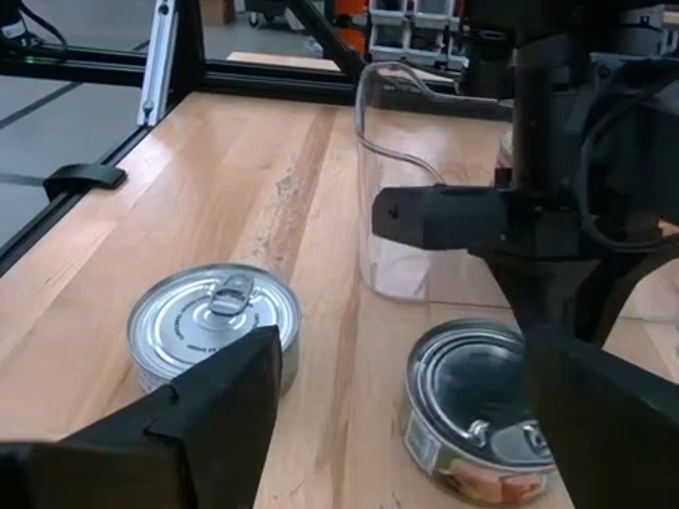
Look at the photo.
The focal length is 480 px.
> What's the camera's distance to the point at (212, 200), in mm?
Roughly 436 mm.
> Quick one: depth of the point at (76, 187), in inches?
It's 17.6 in away.
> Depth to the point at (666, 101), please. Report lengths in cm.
The depth is 14.6 cm.
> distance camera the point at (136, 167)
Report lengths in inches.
19.4 in or so.
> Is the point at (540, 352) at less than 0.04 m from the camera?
no
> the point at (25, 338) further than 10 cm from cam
yes
